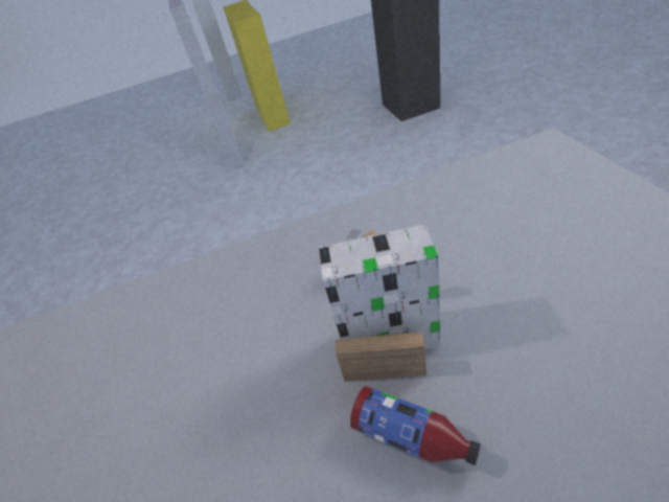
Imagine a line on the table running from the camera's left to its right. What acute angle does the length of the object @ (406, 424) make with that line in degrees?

about 27 deg

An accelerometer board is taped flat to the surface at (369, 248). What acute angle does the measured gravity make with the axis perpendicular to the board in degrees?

about 0 deg

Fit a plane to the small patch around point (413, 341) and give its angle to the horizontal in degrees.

about 2 deg

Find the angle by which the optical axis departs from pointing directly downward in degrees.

about 47 deg

